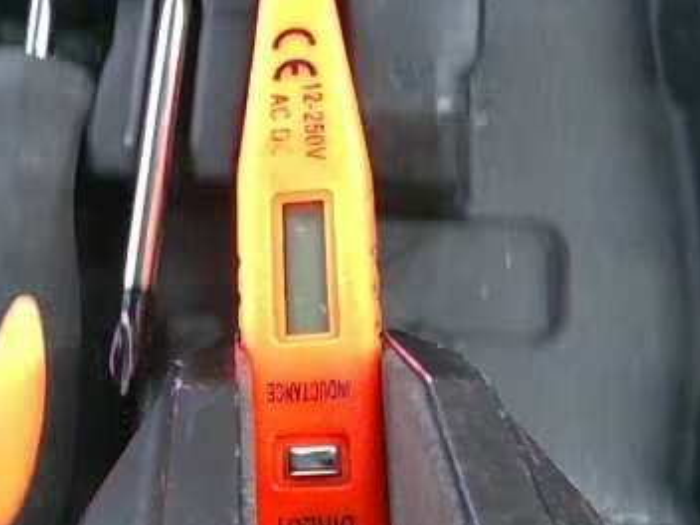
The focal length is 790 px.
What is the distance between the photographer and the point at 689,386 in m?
0.121

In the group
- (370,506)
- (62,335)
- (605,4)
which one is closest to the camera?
(370,506)

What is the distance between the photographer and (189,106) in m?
0.121

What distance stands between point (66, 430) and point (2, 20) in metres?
0.069

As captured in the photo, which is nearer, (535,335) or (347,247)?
(347,247)

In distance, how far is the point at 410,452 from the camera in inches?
3.11

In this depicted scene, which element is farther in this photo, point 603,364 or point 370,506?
point 603,364

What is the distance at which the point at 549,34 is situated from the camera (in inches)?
5.39

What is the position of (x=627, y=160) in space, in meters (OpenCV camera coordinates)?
(0.043, -0.016, 0.131)

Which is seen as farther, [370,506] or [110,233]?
[110,233]

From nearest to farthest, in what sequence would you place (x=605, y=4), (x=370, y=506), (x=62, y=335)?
(x=370, y=506) → (x=62, y=335) → (x=605, y=4)

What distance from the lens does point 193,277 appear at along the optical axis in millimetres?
124

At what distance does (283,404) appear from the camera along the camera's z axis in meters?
0.089

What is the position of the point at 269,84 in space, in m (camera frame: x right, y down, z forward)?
(-0.010, -0.022, 0.101)

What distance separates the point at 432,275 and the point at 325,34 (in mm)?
42

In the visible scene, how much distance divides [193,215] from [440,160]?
40 millimetres

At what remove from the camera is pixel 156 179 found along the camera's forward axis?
0.116 meters

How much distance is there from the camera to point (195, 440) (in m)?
0.072

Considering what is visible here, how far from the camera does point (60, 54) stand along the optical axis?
4.91 inches

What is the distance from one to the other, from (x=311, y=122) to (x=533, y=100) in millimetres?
49

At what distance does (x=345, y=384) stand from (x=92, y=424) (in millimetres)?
45

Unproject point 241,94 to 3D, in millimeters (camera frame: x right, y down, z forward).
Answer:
(-16, -25, 119)

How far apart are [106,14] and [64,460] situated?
73 millimetres
